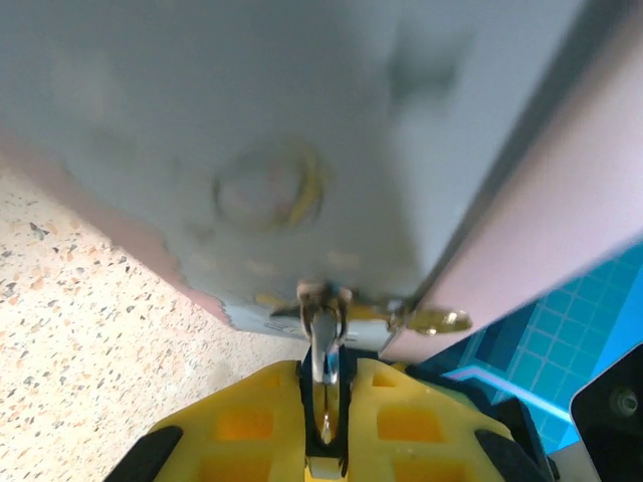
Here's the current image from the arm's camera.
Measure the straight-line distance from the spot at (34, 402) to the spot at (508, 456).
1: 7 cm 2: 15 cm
2: 15 cm
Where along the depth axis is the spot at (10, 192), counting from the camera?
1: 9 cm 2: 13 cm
1: 9 cm
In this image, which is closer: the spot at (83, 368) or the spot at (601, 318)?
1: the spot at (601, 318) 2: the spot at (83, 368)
2: the spot at (83, 368)
